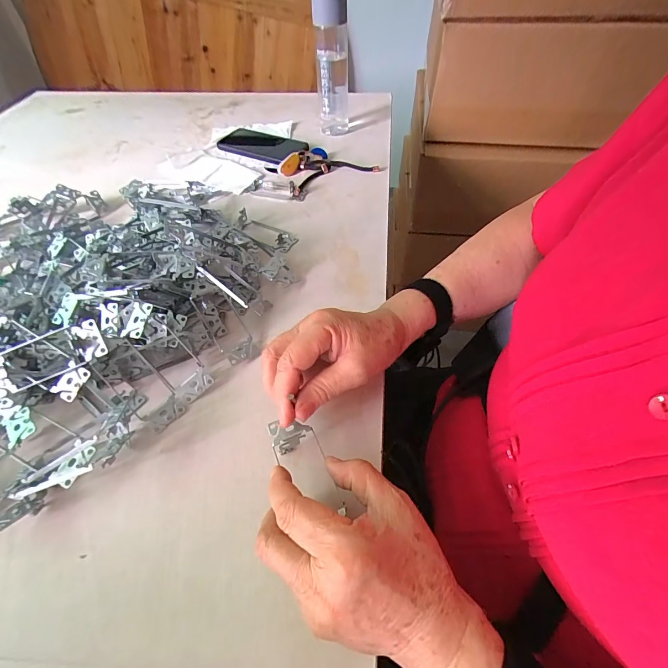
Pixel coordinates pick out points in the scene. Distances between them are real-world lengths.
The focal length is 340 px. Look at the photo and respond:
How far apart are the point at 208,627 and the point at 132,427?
17.4 cm

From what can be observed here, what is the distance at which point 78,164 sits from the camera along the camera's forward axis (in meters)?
0.604

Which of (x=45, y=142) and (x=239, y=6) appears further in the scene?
(x=239, y=6)

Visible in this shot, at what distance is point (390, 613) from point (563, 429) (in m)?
0.142

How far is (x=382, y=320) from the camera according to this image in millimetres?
304

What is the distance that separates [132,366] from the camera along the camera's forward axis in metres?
0.349

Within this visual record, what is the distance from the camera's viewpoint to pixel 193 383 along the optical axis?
0.331 metres

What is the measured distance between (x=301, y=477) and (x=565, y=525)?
0.185 m

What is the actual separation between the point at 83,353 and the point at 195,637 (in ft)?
0.782

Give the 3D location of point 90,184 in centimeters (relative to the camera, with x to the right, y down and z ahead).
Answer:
(-39.9, -24.6, 56.1)

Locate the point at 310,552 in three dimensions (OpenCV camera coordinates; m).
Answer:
(-0.014, 0.129, 0.202)

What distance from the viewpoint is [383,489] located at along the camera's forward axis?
0.779 feet

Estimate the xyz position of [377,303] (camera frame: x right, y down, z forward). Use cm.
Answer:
(5.2, -3.7, 40.5)

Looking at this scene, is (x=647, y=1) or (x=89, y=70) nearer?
(x=647, y=1)

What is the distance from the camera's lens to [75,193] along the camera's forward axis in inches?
19.77

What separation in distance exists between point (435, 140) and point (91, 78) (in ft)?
4.265

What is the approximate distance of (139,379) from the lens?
348mm

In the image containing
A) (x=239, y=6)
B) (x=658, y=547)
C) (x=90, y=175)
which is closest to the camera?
(x=658, y=547)

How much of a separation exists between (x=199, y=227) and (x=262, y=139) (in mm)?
260

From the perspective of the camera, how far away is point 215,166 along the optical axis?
1.939ft

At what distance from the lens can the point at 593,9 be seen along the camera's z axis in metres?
0.551

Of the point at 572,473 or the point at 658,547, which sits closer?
the point at 658,547

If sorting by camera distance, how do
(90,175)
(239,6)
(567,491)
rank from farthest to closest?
(239,6) > (90,175) > (567,491)
